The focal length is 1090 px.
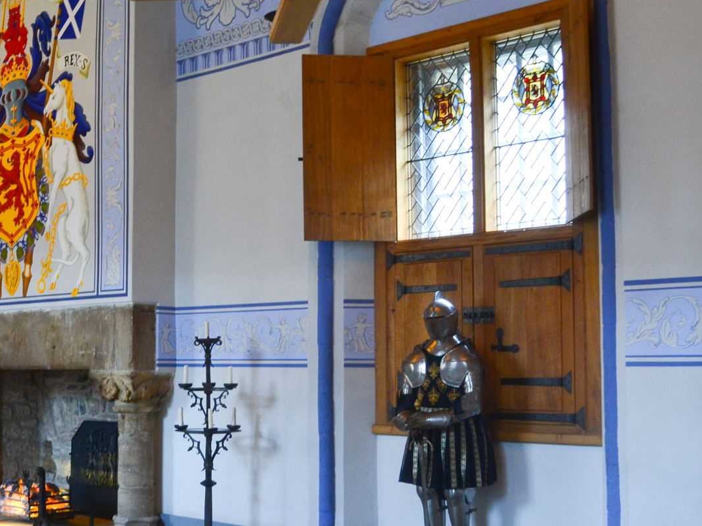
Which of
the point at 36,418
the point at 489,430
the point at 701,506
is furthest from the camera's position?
the point at 36,418

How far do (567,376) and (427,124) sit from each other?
1.82 meters

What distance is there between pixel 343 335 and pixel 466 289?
0.83 meters

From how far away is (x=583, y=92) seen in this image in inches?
221

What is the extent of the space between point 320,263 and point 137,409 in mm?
1714

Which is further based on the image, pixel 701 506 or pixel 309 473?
pixel 309 473

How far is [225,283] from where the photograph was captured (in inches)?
289

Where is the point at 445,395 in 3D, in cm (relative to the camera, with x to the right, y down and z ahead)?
(49, 70, 586)

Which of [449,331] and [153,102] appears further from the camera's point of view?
[153,102]

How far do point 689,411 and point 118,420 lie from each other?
4.02 m

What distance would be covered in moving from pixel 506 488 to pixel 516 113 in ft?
6.98

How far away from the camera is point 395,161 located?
6.74 metres

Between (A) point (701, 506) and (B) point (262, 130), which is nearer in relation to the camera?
(A) point (701, 506)

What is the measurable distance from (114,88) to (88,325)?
167cm

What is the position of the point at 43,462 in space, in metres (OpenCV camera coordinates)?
(-2.65, 1.73, 9.23)

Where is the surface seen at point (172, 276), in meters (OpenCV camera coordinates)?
(-1.26, 0.10, 7.62)

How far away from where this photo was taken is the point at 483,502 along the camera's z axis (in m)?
6.26

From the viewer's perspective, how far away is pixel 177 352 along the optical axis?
7537 mm

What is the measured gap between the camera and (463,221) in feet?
21.6

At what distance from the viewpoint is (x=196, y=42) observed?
7.63m

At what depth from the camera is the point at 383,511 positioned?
6.74 meters

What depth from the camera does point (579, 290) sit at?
5991 mm

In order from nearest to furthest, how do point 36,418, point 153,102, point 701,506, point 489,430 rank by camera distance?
point 701,506 → point 489,430 → point 153,102 → point 36,418
